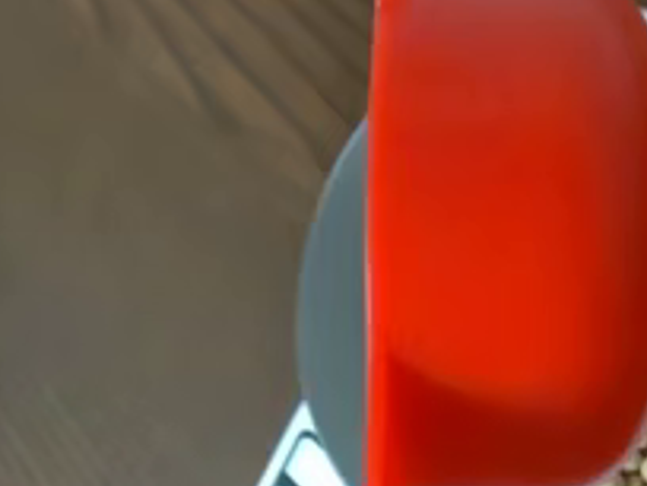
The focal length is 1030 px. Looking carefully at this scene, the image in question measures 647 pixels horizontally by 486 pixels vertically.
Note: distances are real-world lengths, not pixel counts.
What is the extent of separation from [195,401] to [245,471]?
0.04 metres

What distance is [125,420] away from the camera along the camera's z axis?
392 mm

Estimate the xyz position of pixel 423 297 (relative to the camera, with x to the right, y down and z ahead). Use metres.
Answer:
(0.009, 0.005, 0.090)

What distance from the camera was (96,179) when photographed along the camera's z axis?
0.42 m

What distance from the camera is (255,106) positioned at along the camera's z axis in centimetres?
37.4

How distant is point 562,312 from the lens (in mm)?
91

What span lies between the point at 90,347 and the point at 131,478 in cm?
5.6

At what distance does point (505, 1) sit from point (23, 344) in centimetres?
36.8

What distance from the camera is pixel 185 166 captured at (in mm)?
392

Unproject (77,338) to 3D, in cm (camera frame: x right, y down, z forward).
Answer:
(-9.8, 3.9, 41.6)

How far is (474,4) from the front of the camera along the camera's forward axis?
0.336ft

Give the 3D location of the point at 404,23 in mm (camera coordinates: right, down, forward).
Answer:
(8, -21, 100)

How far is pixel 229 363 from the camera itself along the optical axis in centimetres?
36.3

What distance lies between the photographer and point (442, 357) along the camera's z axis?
9.0 cm

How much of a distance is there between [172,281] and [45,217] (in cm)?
8.2

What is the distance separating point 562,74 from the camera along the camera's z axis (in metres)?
0.10
